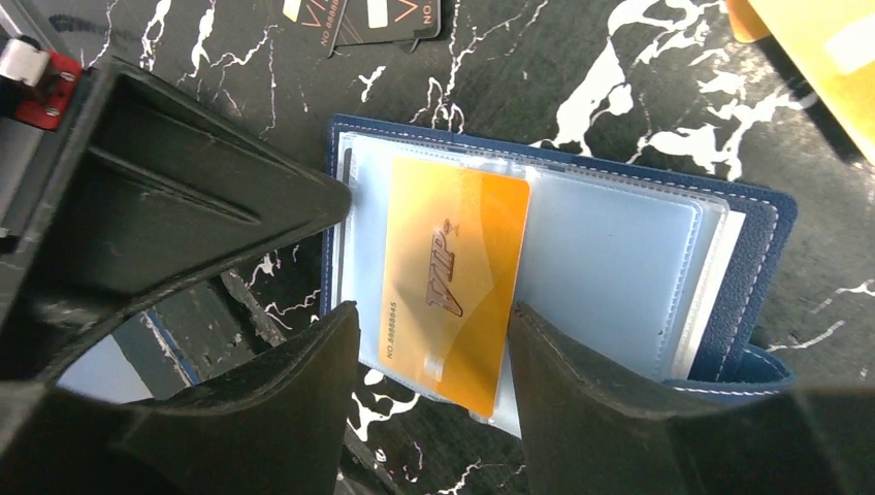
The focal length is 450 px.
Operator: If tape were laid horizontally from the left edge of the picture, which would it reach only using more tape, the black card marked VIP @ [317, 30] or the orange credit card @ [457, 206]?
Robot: the orange credit card
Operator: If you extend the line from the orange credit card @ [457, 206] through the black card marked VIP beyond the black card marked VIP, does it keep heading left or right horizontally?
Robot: left
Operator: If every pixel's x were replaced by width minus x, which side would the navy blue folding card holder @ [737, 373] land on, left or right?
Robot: left
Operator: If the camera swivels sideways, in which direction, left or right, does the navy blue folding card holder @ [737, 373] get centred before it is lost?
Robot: right
